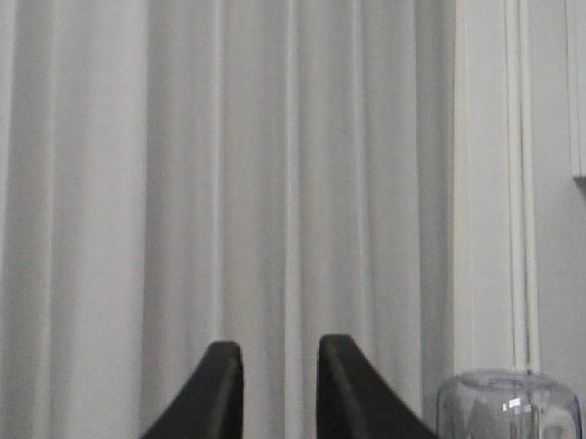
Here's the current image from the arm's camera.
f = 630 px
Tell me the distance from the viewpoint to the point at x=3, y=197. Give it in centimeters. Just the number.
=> 66.8
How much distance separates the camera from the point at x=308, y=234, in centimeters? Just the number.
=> 92.0
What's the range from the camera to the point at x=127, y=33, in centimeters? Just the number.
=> 74.6
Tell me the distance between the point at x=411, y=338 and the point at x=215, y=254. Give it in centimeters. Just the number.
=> 37.9
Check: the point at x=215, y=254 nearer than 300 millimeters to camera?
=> No.
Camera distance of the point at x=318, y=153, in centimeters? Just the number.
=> 94.0
